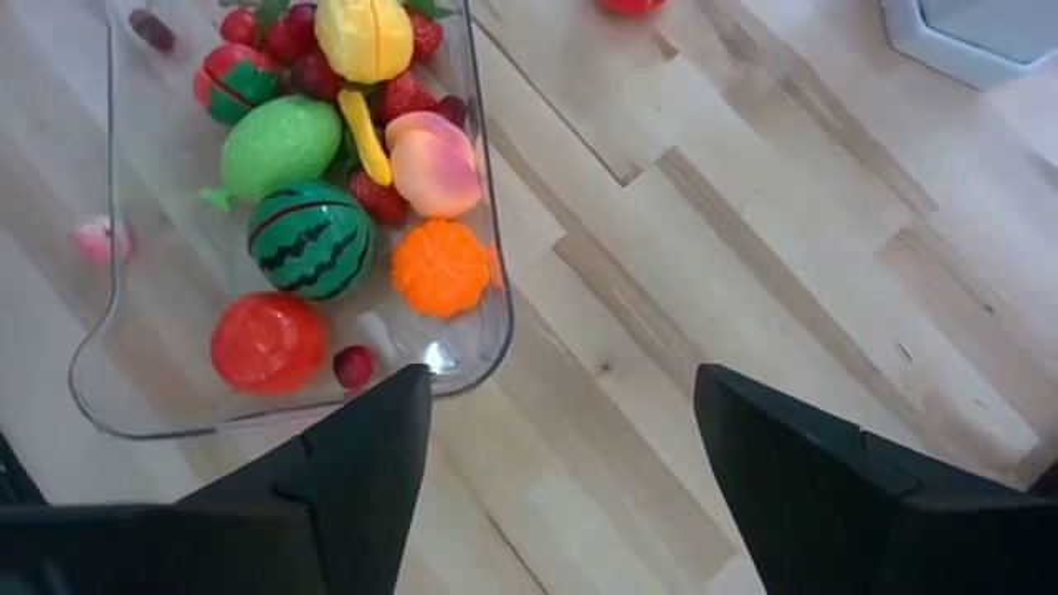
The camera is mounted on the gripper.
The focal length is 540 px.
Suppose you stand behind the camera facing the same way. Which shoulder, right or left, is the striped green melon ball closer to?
left
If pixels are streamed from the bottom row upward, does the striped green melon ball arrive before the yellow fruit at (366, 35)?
yes
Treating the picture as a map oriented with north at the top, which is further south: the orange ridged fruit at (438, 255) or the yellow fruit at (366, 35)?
the orange ridged fruit
